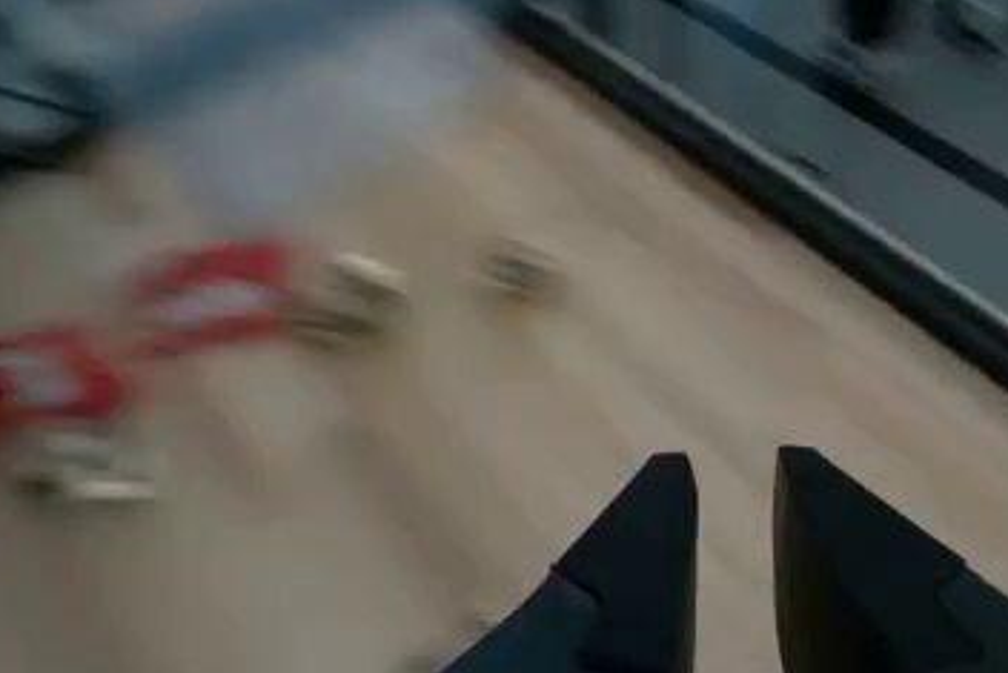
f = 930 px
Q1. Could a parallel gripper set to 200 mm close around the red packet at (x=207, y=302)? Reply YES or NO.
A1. YES

